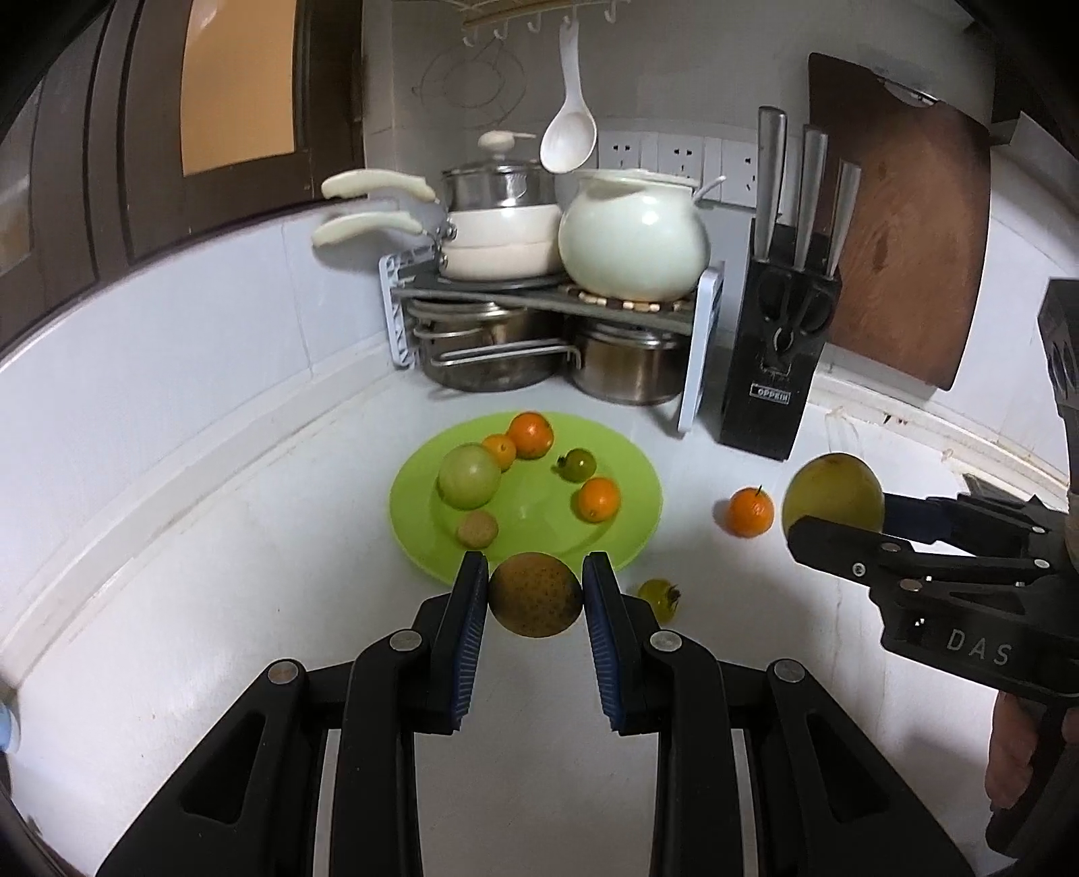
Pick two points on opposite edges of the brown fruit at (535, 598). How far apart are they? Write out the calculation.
Real size: about 2.5 cm
Edge pixels: (535, 552), (535, 637)
Apparent size = 637 - 552 = 85 px
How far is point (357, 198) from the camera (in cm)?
42.9
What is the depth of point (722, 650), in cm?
22.8
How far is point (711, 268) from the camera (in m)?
0.354
